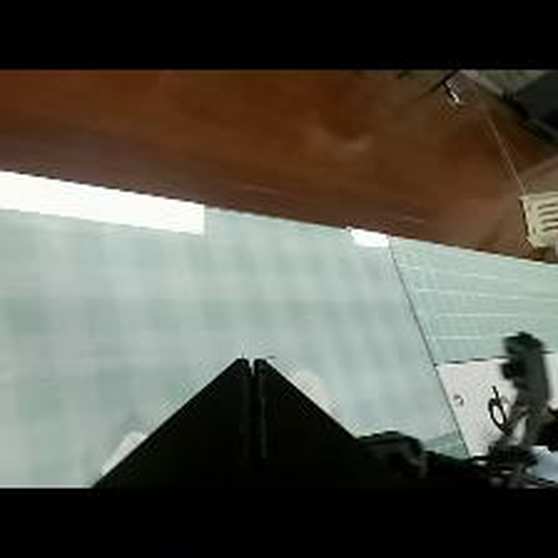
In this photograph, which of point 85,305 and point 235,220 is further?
point 235,220

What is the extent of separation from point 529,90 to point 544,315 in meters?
3.487

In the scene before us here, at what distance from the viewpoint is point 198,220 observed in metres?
0.759

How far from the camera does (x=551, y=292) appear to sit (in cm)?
158.8

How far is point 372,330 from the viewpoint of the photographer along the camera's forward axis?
0.925 metres

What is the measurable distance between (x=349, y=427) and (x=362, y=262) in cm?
30.3

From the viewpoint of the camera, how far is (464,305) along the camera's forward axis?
119.1 centimetres

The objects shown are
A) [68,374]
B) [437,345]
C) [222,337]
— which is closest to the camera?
[68,374]

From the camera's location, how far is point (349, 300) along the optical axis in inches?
36.14

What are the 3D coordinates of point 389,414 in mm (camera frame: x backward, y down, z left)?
(-866, 183, -188)

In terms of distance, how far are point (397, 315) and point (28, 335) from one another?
63.1cm

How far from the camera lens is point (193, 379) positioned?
0.648m

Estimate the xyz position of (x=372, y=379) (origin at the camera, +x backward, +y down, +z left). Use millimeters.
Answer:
(-871, 133, -163)

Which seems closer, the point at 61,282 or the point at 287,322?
the point at 61,282

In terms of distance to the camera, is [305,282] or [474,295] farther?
[474,295]

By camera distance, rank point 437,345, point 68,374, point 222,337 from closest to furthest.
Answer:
point 68,374, point 222,337, point 437,345

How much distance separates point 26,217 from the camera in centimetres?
59.0

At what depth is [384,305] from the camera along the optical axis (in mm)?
982

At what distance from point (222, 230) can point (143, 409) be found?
28.3 cm

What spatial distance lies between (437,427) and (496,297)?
494 mm

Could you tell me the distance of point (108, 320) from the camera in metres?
0.606

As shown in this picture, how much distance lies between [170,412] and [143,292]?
13.3 centimetres

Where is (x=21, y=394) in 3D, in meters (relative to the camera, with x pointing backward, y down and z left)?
(-0.515, 0.092, 0.206)
